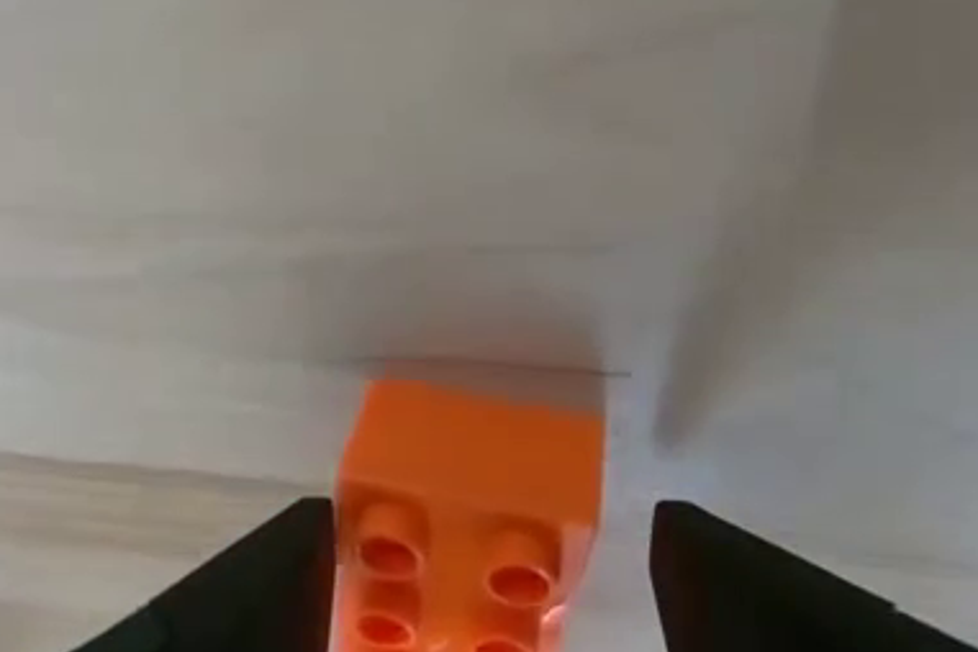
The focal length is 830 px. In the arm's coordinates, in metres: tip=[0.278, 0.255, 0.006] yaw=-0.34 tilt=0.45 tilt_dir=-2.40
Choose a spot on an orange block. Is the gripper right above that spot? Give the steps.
Orange block: at (463, 578)
Where the gripper would land: (503, 524)
Error right in the picture: about -0.003 m
Error up in the picture: about 0.001 m
Picture right, in the arm's axes = (cos(yaw), sin(yaw)) = (cos(-0.34), sin(-0.34)) = (0.943, -0.333)
Picture up, in the arm's axes = (-sin(yaw), cos(yaw)) = (0.333, 0.943)
Move = error right * picture right + error up * picture up = -0.003 * (0.943, -0.333) + 0.001 * (0.333, 0.943) = (-0.002, 0.002) m
New position = tip + move = (0.278, 0.255) + (-0.002, 0.002) = (0.276, 0.257) m
Distance to move = sqrt((-0.002)^2 + 0.002^2) = 0.003 m
Lined up (within 0.02 m)? 0.003 < 0.02, so yes
